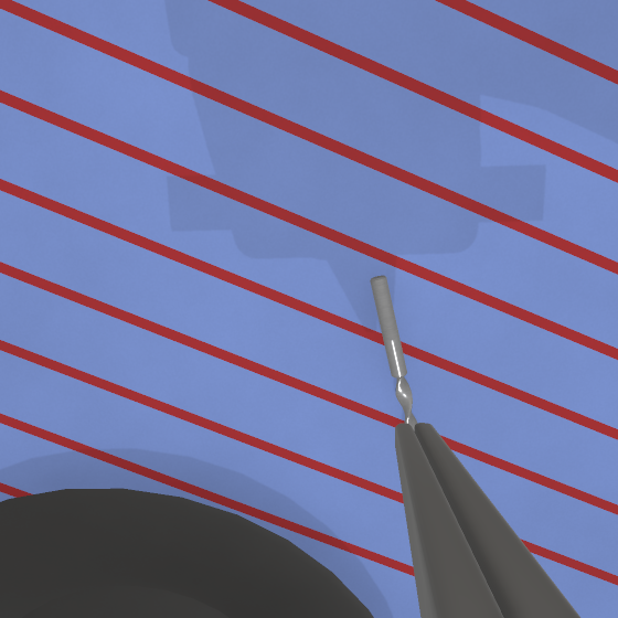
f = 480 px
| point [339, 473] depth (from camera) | 6.5 inches |
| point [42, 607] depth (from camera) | 6.7 inches |
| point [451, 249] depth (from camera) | 5.9 inches |
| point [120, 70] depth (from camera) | 5.5 inches |
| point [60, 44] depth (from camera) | 5.5 inches |
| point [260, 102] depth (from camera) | 5.6 inches |
